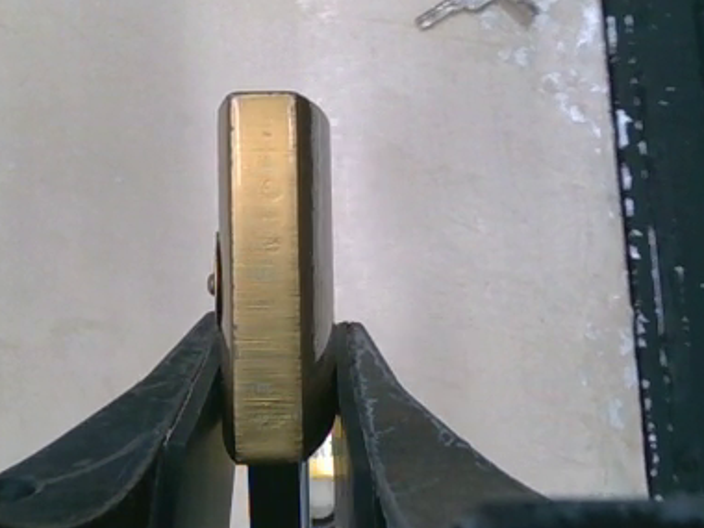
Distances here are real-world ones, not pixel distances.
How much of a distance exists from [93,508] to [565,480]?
32.4 centimetres

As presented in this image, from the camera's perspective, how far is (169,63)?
39.3 centimetres

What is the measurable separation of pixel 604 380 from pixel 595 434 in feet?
0.079

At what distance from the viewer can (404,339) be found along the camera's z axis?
0.372 meters

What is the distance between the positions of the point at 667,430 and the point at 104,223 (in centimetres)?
27.8

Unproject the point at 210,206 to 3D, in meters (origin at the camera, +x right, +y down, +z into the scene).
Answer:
(-0.069, -0.028, 0.385)

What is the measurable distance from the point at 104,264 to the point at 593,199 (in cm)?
23.5

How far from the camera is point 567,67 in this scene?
375 millimetres

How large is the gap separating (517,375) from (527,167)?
0.096 metres

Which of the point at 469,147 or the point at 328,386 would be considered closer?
the point at 328,386

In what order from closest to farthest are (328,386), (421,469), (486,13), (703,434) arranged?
1. (421,469)
2. (328,386)
3. (703,434)
4. (486,13)

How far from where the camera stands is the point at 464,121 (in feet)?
1.238

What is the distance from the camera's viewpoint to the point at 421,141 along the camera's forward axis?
379 mm

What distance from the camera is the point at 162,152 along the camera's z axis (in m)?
0.390

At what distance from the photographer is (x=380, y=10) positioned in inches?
15.18

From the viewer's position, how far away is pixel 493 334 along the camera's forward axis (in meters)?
0.369

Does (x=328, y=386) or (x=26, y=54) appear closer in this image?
(x=328, y=386)

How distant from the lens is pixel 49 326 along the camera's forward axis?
0.388 metres

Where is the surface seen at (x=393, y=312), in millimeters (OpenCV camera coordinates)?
(19, 22, 373)

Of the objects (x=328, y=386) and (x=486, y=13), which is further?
(x=486, y=13)

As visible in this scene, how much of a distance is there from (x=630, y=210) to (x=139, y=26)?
0.256 m

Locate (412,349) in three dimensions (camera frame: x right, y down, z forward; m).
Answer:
(0.027, 0.038, 0.371)

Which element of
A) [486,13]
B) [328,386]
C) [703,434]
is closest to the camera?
[328,386]
